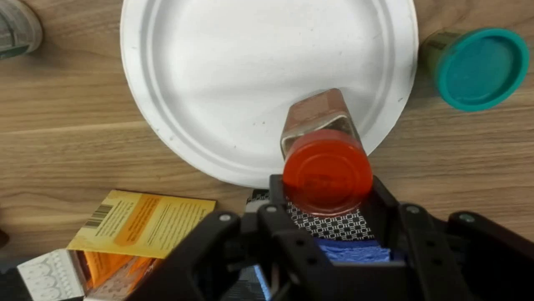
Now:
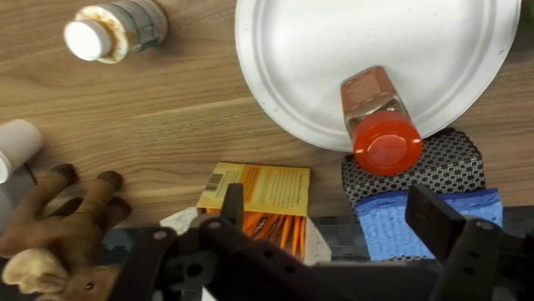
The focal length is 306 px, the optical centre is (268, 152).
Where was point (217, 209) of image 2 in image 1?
[94, 252]
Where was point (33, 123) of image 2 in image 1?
out of view
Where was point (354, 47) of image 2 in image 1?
[258, 79]
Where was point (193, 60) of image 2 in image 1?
[76, 74]
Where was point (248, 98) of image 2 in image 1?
[143, 122]
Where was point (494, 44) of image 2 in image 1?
[393, 91]
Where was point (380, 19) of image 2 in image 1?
[284, 52]
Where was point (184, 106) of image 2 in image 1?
[68, 125]
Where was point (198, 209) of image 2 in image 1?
[70, 251]
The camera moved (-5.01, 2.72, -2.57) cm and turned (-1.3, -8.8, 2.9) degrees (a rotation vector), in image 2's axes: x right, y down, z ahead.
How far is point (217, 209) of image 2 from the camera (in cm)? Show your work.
Match in image 1: (94, 252)
Lens distortion: small
Corrected for the turn = (94, 252) rotated by (1.3, 8.8, -2.9) degrees = (157, 245)
Shift in x = 157 − 217 = -60 px
Pixels from centre = 157 − 268 = -111 px
Depth = (focal length × move right − pixels from centre × move ahead) / shift = (306 × (-5.01) − (-111) × (-2.57)) / (-60) = (-1533.06 − 285.27) / (-60) = -1818.33 / (-60) = 30.3 cm
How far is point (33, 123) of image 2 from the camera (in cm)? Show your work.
Match in image 1: out of view, so can't triangulate
Depth ≈ 39.1 cm
